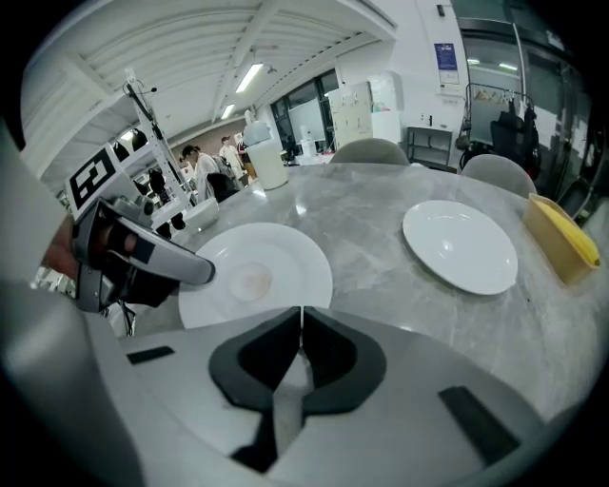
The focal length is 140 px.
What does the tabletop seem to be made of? Grey marble or marble-look stone
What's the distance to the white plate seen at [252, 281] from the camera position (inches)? 5.8 inches.
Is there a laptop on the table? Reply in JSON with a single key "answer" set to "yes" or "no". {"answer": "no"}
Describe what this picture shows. A fisheye view from a gripper shows a grey marbled table with two white plates, a white container and a yellowish bin, with chairs and people in the room behind.
